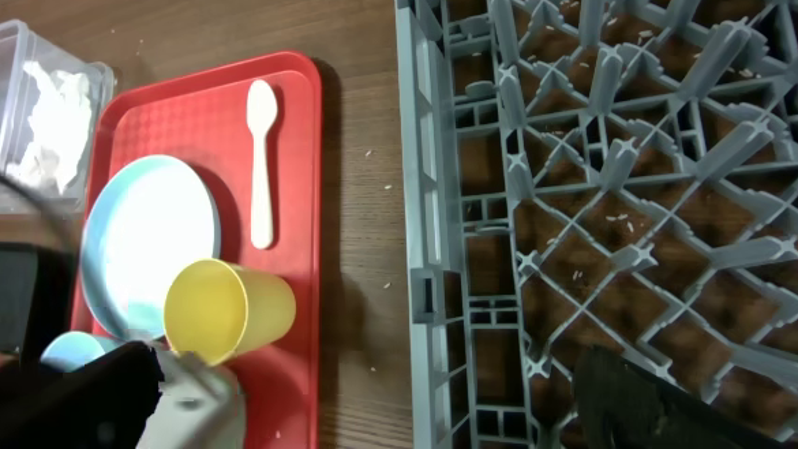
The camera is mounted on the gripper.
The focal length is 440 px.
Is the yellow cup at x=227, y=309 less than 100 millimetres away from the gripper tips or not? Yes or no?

no

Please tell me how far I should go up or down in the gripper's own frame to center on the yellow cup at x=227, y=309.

down 153 millimetres

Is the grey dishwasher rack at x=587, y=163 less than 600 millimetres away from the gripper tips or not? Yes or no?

yes

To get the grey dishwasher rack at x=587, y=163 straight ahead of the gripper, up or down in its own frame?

down

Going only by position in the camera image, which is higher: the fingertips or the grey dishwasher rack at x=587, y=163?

the grey dishwasher rack at x=587, y=163

